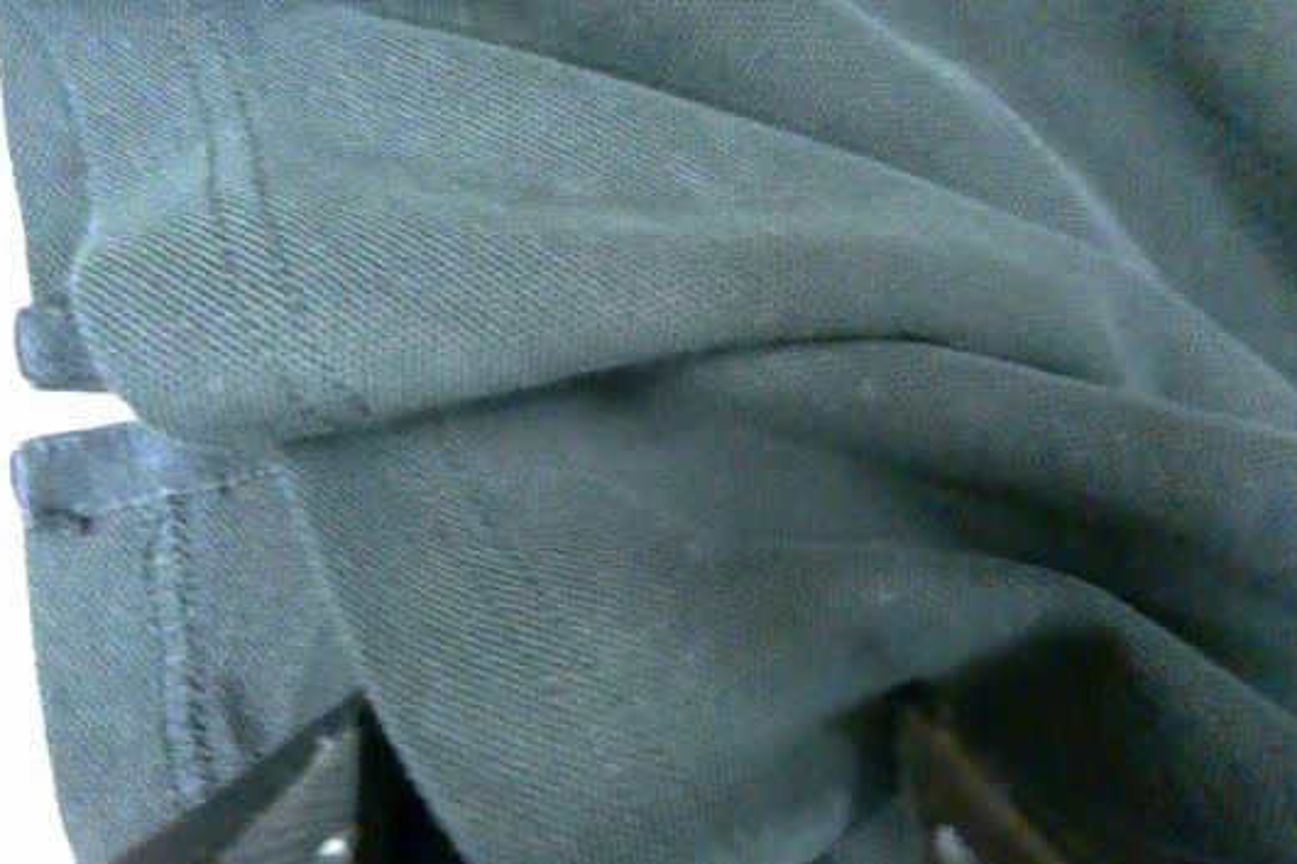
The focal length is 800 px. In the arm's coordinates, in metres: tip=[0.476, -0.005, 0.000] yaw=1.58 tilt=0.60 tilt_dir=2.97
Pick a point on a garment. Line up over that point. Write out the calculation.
Garment: at (740, 363)
Going straight down, the gripper lands at: (648, 723)
Offset right in the image: about 0.010 m
Offset up in the image: about 0.044 m
Image right, in the arm's axes = (cos(yaw), sin(yaw)) = (cos(1.58), sin(1.58)) = (-0.009, 1.000)
Image up, in the arm's axes = (-sin(yaw), cos(yaw)) = (-1.000, -0.009)
Move = offset right * image right + offset up * image up = 0.010 * (-0.009, 1.000) + 0.044 * (-1.000, -0.009) = (-0.044, 0.010) m
New position = tip + move = (0.476, -0.005) + (-0.044, 0.010) = (0.432, 0.005) m
Distance to move = sqrt((-0.044)^2 + 0.010^2) = 0.045 m
Lined up to begin with (within 0.02 m)? 0.045 >= 0.02, so no
